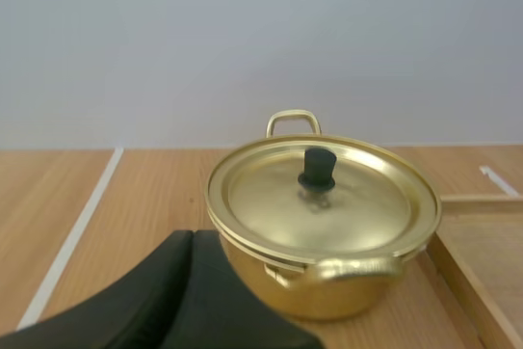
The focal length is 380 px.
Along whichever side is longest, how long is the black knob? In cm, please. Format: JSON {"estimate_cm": 3.2}
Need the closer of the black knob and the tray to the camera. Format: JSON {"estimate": "black knob"}
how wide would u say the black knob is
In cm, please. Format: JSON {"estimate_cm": 2.1}
